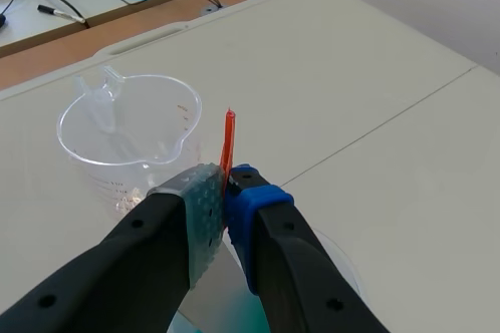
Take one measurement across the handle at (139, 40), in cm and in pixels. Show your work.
Actual size ≈ 12.4 cm
Edges: (96, 56), (187, 23)
Size in the image = √((187 - 96)² + (56 - 23)²) = 97 px
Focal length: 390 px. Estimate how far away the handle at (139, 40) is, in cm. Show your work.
Depth = focal length · actual size / size in the image = 390 · 12.4 / 97 = 49.9 cm
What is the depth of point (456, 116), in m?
0.404
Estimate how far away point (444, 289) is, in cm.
28.7
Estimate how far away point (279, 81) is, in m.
0.435
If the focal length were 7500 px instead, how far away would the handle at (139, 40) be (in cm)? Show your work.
Depth = focal length · actual size / size in the image = 7500 · 12.4 / 97 = 958.8 cm
